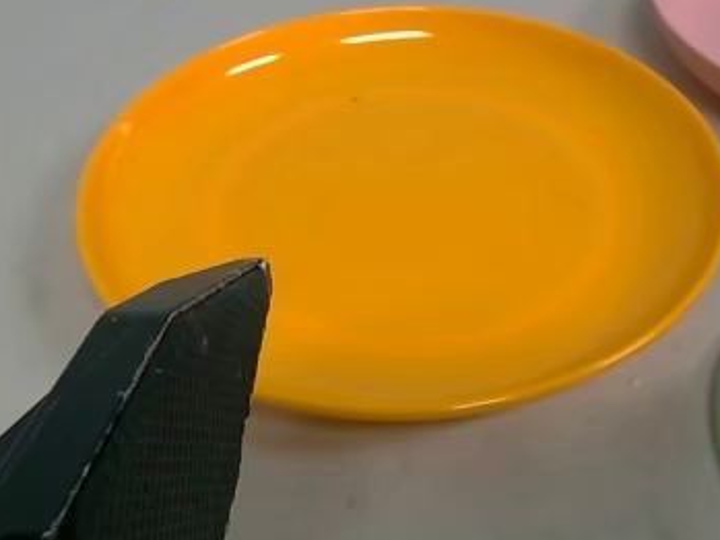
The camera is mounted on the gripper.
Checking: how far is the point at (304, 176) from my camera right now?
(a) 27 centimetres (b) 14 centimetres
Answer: (a)
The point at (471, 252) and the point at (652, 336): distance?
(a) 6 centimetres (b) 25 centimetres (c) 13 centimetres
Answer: (a)
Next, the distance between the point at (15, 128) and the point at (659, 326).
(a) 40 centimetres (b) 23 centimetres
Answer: (b)
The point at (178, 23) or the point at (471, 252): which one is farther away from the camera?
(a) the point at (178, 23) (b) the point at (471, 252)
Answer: (a)
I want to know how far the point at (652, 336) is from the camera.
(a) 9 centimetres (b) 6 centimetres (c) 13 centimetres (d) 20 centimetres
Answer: (d)
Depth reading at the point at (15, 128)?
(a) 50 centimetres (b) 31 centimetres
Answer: (b)
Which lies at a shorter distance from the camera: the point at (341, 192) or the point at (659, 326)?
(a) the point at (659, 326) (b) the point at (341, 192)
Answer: (a)
